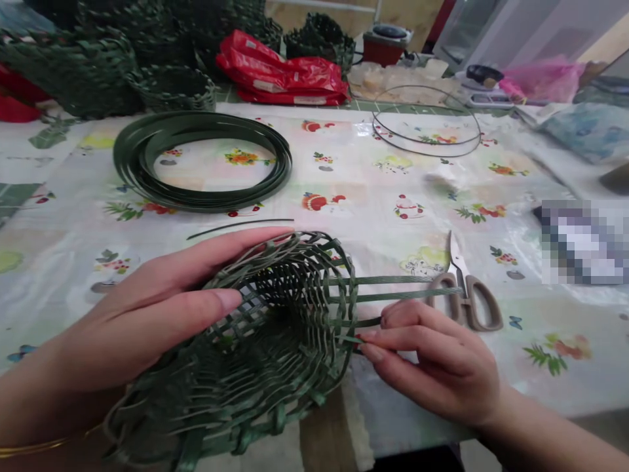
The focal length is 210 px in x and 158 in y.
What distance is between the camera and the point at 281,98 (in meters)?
0.444

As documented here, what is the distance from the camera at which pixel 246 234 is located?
5.04 inches

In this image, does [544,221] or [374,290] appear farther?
[544,221]

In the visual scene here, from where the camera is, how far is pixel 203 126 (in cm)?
33.8

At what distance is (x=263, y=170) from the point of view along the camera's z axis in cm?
34.5

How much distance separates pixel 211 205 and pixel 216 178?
7.0 centimetres

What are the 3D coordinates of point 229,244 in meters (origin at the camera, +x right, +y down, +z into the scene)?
(-0.047, 0.006, 0.120)

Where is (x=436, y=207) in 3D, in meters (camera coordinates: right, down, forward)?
(0.200, -0.063, 0.321)

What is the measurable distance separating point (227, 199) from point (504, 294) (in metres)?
0.408

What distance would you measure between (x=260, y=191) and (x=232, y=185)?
0.166ft

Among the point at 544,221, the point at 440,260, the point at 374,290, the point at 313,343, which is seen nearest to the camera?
the point at 313,343

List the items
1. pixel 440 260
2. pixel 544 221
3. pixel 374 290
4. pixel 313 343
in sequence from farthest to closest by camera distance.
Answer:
pixel 544 221, pixel 440 260, pixel 374 290, pixel 313 343

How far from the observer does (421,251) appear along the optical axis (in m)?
0.274

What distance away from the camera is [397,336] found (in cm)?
13.5

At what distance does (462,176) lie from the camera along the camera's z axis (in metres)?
0.325

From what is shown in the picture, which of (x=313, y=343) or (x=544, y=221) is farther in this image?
(x=544, y=221)

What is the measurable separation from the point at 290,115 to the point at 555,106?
2.188 ft

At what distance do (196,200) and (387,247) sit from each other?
0.900ft

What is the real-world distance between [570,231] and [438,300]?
28.4 centimetres

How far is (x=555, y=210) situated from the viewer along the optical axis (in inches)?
11.98

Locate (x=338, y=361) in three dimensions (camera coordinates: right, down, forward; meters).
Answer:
(0.018, 0.123, 0.149)

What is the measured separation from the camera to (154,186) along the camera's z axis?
29.9cm
